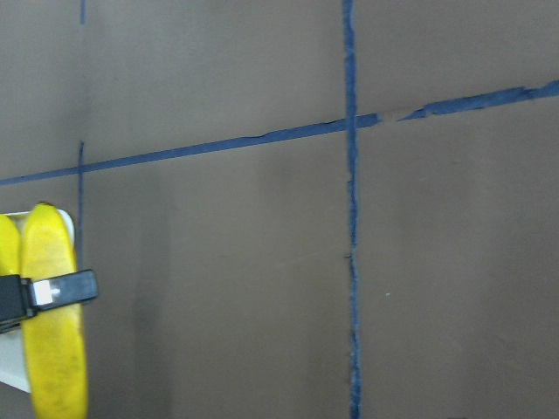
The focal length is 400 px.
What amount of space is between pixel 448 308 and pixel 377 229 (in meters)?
0.078

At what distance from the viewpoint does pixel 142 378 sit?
47.5cm

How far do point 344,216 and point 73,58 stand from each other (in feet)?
1.561

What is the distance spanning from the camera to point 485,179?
285mm

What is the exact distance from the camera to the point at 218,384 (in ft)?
1.350

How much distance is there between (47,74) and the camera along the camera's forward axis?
615 mm

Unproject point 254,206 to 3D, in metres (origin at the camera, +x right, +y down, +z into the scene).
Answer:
(-0.025, -0.002, 0.393)

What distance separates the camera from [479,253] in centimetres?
28.5

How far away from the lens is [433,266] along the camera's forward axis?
30.2 cm

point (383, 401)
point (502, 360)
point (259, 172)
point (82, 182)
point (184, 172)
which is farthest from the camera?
point (82, 182)

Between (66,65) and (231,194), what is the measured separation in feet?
1.212

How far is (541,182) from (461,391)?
15.7 centimetres

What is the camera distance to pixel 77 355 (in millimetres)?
288

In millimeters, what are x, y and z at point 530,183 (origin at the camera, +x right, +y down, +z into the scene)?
(167, -16, 269)

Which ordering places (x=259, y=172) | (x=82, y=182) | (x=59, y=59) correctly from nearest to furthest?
(x=259, y=172) < (x=82, y=182) < (x=59, y=59)

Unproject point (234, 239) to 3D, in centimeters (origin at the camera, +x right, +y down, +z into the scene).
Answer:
(-4.6, 3.2, 40.5)

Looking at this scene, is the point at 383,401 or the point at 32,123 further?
the point at 32,123

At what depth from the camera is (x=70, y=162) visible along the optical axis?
57.3 centimetres

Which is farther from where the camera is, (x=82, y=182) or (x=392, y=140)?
(x=82, y=182)

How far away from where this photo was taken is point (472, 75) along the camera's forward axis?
29.1 cm

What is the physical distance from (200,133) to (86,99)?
228 millimetres

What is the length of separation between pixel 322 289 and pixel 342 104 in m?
0.161

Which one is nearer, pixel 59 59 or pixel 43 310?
pixel 43 310
